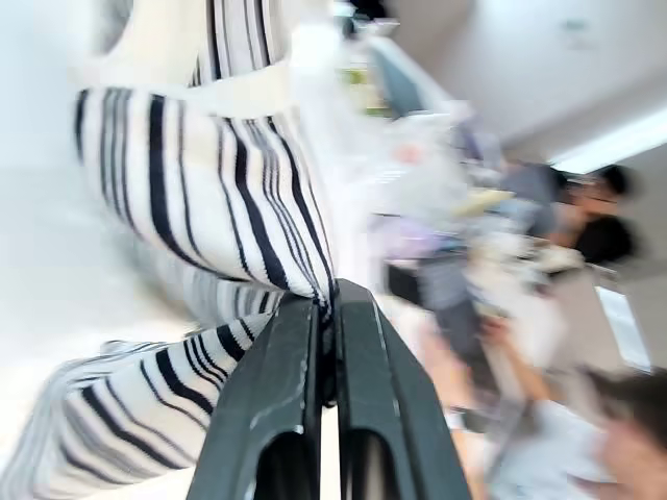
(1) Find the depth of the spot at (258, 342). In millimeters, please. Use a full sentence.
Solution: The distance from the camera to the spot at (258, 342) is 68 mm.
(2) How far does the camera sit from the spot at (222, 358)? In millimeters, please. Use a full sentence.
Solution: The spot at (222, 358) is at a depth of 96 mm.
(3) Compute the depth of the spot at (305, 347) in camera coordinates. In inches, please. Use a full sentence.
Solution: In this image, the depth of the spot at (305, 347) is roughly 2.6 in.
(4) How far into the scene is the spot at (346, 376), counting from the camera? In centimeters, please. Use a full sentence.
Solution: Looking through the camera, the spot at (346, 376) is about 6.0 cm away.
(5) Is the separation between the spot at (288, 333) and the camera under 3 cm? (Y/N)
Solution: N
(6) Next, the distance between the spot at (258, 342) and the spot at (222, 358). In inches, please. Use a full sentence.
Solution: The distance of the spot at (258, 342) from the spot at (222, 358) is about 1.4 in.
